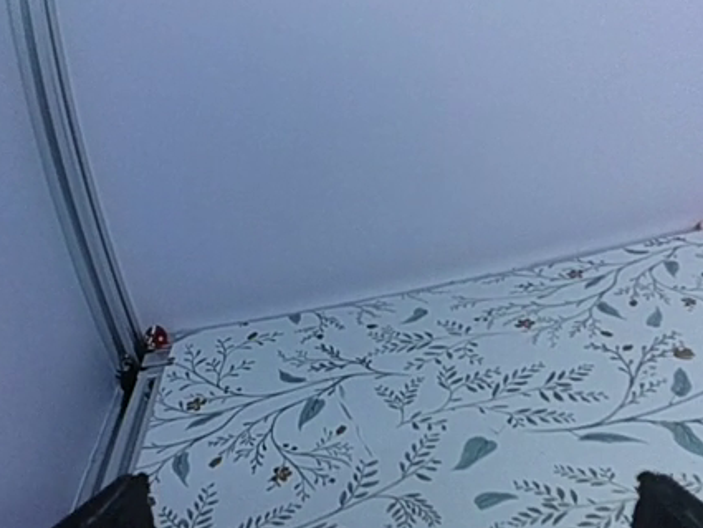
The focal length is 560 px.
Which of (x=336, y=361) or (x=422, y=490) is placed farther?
(x=336, y=361)

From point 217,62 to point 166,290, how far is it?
217 millimetres

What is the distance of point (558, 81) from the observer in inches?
18.61

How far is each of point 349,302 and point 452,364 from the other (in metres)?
0.157

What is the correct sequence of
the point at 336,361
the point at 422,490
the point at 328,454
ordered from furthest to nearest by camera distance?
the point at 336,361
the point at 328,454
the point at 422,490

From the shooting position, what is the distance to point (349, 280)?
0.532m

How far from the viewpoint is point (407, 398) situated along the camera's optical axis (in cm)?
37.8

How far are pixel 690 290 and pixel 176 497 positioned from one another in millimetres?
427

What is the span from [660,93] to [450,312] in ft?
1.009

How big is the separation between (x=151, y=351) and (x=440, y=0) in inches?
16.44

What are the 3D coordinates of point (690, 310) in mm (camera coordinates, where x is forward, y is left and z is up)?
(395, -270, -41)

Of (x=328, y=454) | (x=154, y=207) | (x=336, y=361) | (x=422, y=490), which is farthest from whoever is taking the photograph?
(x=154, y=207)

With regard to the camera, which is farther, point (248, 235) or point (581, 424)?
point (248, 235)

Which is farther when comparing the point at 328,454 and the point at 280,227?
the point at 280,227

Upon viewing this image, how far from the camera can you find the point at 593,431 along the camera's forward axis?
31.2 centimetres

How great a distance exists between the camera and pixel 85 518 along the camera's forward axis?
3.07 inches

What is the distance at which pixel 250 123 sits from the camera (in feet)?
1.521

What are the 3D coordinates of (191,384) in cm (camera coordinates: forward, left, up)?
(43.0, 12.8, -9.6)

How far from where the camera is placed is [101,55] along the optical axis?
1.398 feet

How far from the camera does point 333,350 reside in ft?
1.462

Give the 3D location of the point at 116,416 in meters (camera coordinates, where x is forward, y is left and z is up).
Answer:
(0.448, 0.203, -0.132)

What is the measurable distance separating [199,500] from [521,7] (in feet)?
1.503

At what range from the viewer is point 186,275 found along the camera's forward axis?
515 mm
